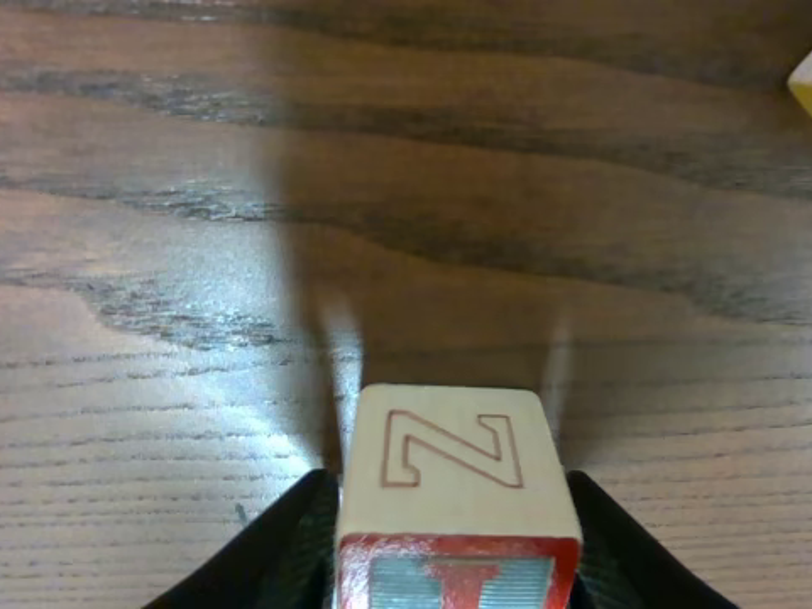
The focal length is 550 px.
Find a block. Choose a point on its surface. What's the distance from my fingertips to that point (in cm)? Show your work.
Where the fingertips would meet: pixel (437, 499), depth: about 9.5 cm
Block: pixel (459, 530), depth: about 6.7 cm
Ahead = object depth - fingertip depth = 6.7 - 9.5 = -2.8 cm
Right of the fingertips: about 0.3 cm
Down from the fingertips: about -0.6 cm
Distance = sqrt(ahead^2 + right^2 + down^2) = sqrt((-2.8)^2 + 0.3^2 + (-0.6)^2) = 2.9 cm
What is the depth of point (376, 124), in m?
0.072
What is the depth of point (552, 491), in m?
0.074
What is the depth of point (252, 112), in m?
0.071
